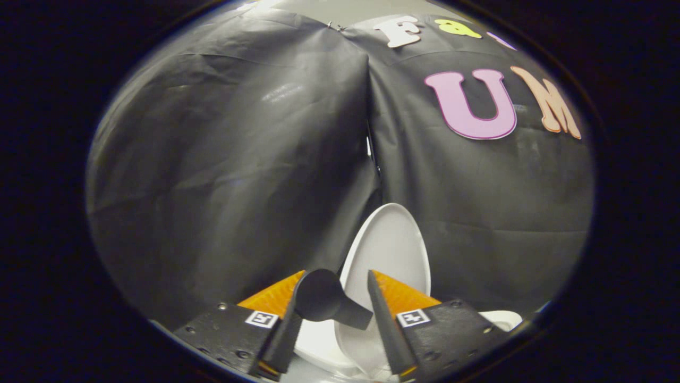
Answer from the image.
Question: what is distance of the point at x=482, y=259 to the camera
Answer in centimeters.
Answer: 35.7 centimetres

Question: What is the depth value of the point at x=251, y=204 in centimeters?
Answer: 27.9 centimetres

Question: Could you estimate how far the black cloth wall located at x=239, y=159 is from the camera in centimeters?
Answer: 28.2 centimetres

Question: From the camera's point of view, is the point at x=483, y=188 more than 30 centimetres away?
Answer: yep

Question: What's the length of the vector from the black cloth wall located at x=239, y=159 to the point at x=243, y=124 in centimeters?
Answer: 10.2 centimetres

